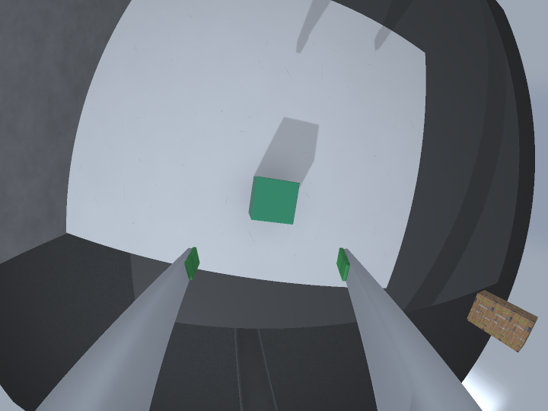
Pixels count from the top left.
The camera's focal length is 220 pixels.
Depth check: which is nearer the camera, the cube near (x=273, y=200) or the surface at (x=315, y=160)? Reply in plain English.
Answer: Of the two, the cube near (x=273, y=200) and the surface at (x=315, y=160), the one nearest the camera is the cube near (x=273, y=200).
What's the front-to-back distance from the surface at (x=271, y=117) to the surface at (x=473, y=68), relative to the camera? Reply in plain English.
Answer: The depth of the surface at (x=473, y=68) exceeds that of the surface at (x=271, y=117) by 0.051 m.
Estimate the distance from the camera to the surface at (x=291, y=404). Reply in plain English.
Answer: The range from the camera to the surface at (x=291, y=404) is 1.341 m.
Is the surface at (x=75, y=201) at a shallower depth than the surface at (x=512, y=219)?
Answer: yes
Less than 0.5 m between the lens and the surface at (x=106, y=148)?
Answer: yes
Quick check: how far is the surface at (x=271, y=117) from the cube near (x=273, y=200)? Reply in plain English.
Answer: The direct distance between the surface at (x=271, y=117) and the cube near (x=273, y=200) works out to 0.092 m.
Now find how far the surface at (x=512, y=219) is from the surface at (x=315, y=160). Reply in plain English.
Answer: Between the surface at (x=315, y=160) and the surface at (x=512, y=219), the distance is 0.645 m.
